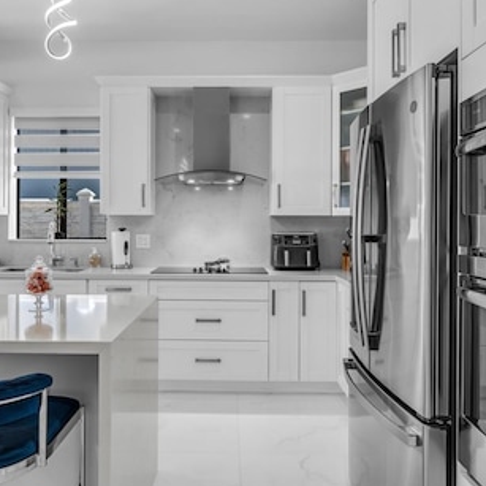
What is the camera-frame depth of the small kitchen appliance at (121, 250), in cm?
454.3
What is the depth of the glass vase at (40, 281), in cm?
222.1
